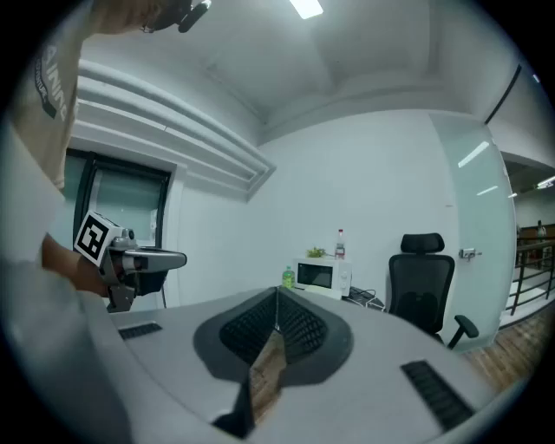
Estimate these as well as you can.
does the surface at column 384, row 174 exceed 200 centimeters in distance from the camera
nope

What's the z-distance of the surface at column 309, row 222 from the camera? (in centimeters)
about 134.7 centimeters

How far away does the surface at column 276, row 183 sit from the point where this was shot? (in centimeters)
about 164.4 centimeters

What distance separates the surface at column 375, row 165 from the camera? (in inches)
about 40.3 inches

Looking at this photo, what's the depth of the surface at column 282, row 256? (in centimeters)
about 147.5 centimeters

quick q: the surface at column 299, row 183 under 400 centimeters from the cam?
yep

